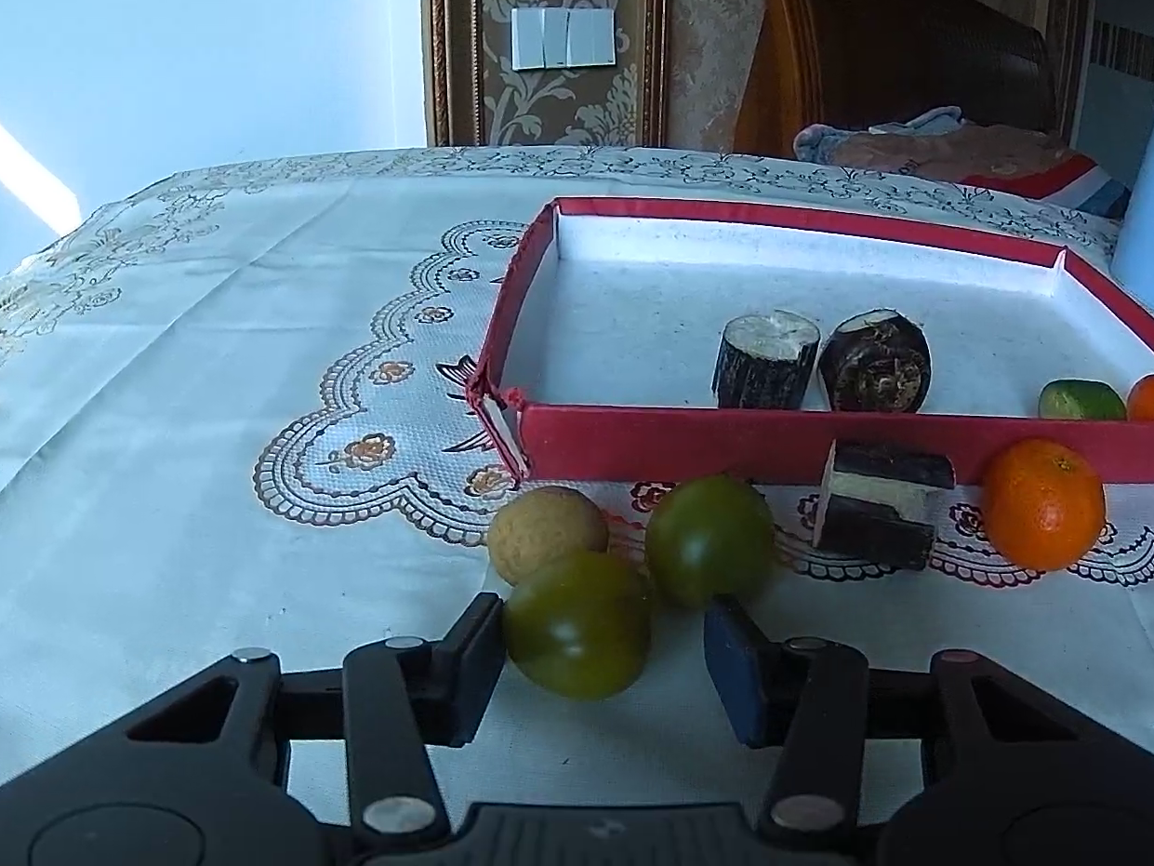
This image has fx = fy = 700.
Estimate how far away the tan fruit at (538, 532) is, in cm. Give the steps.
Physical span: about 3.0 cm
Opposite edges: (488, 552), (599, 508)
Apparent span = sqrt((599 - 488)^2 + (552 - 508)^2) = 119 px
Depth = focal length * physical span / apparent span = 700 * 3.0 / 119 = 17.6 cm
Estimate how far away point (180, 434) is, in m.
0.23
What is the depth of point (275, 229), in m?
0.42
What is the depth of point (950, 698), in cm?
7.9
